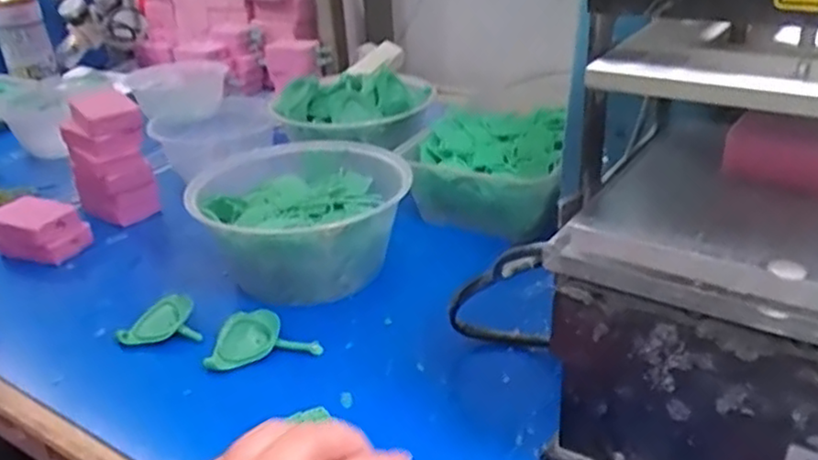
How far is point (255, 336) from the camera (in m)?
0.460
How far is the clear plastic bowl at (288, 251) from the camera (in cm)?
55.1
